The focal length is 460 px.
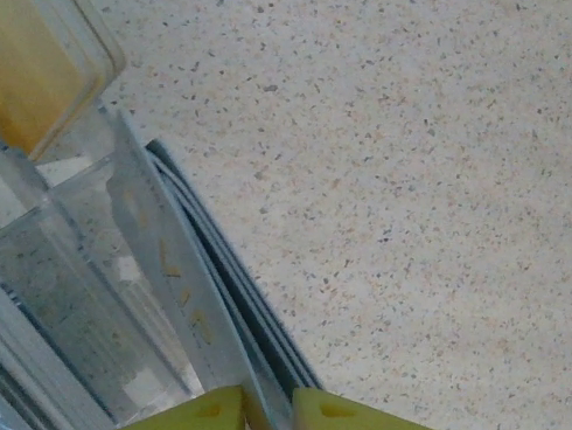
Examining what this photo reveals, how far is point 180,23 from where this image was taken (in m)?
0.214

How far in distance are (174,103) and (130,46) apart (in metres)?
0.031

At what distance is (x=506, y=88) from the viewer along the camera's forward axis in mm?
298

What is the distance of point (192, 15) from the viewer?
216mm

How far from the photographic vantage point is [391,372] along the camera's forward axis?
0.260 m

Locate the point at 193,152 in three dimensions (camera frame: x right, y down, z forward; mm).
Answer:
(-44, -29, 215)

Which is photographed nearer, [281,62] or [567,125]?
[281,62]

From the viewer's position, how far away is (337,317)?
0.246 metres

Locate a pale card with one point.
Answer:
(193,306)

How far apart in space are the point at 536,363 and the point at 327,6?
10.35 inches

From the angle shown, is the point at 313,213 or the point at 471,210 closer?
the point at 313,213

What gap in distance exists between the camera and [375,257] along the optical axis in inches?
10.09

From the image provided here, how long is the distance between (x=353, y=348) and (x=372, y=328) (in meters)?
0.016

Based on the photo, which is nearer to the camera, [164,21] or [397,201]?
[164,21]

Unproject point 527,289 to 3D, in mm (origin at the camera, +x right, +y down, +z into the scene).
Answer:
(158, 49, 305)

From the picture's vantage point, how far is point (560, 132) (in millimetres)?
319

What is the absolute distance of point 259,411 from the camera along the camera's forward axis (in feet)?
0.275

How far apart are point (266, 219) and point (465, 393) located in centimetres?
17.1
